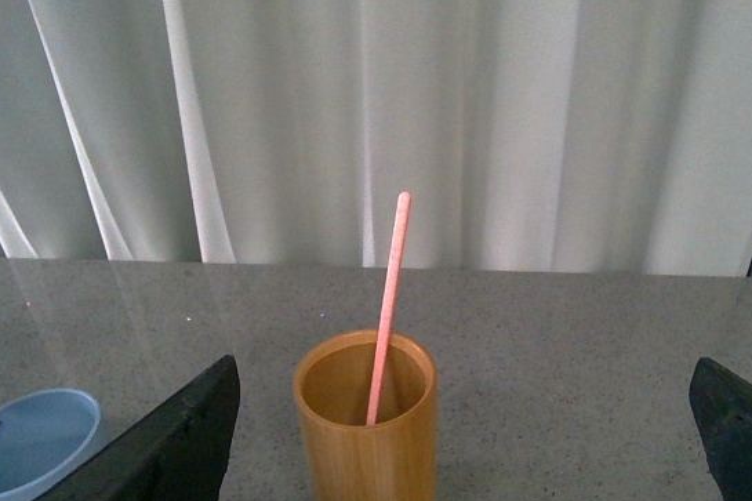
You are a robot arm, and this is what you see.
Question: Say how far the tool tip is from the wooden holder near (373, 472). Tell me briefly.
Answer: I'd put it at 22.3 centimeters.

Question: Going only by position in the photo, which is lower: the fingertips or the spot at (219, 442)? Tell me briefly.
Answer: The spot at (219, 442) is lower in the photo.

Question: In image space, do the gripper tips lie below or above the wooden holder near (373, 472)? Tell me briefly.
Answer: In the shot, the gripper tips are above the wooden holder near (373, 472).

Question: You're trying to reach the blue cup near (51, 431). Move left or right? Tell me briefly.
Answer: Looks like left.

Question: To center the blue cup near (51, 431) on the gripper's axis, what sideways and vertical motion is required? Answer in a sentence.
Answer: Move the gripper 23.5 centimeters to the left and 20.3 centimeters down.

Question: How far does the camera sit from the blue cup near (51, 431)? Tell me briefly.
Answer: Estimated at 34.5 centimeters.

